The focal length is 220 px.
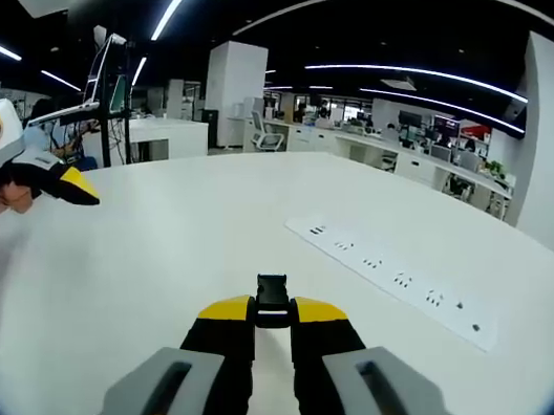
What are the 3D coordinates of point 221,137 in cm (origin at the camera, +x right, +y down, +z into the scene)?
(-115.9, -147.0, 441.5)

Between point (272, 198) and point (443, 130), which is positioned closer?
point (272, 198)

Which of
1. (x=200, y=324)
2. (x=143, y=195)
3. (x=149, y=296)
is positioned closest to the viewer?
(x=200, y=324)

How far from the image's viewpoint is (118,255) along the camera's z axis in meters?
0.18

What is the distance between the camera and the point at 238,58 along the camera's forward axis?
3.90 metres

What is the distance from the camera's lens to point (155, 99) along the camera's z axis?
4.39 meters

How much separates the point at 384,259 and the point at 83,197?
1.040 ft

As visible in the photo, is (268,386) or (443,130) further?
(443,130)

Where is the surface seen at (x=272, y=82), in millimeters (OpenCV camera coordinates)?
(-111, -3257, 5110)

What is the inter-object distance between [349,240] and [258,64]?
16.797 ft

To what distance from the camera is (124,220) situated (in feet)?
0.80

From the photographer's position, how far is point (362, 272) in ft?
0.68

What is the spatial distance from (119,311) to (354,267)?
0.725 ft

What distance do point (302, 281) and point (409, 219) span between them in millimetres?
263

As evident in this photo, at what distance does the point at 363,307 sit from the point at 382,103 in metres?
5.41

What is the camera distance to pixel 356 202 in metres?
0.39

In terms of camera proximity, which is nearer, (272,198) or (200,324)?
(200,324)

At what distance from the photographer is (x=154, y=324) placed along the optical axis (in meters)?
0.13

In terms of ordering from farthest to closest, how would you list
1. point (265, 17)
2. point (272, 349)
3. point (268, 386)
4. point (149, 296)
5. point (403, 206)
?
point (265, 17), point (403, 206), point (149, 296), point (272, 349), point (268, 386)

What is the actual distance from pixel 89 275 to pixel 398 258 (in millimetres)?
334

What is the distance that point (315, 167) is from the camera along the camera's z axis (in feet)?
2.03

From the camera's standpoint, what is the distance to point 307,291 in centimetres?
18.0

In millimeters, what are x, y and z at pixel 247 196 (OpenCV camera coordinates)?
(-50, -18, 366)
